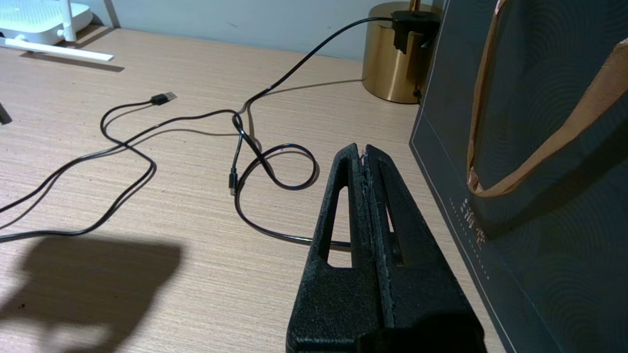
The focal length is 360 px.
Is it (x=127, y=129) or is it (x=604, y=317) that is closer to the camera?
(x=604, y=317)

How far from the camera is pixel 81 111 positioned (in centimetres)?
47.4

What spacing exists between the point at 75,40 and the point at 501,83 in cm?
66.3

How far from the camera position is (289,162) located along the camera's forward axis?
41.3cm

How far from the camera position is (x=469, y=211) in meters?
0.312

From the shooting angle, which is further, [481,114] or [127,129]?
[127,129]

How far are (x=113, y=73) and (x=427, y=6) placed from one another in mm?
470

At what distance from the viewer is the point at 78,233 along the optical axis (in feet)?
1.107

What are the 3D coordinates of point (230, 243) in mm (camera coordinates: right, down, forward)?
(-76, 61, 332)

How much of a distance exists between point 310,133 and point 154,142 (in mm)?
184

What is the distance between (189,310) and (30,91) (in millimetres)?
423

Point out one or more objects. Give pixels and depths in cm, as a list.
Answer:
- dark paper bag (560, 134): 16.5 cm

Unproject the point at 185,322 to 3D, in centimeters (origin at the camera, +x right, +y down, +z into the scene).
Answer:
(-9.7, 11.0, 27.8)

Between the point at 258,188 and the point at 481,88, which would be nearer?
the point at 481,88

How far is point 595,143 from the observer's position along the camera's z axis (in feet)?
0.604

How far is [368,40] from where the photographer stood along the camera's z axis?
500 mm

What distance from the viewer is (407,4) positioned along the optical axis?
513 millimetres

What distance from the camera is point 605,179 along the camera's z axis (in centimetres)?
18.0
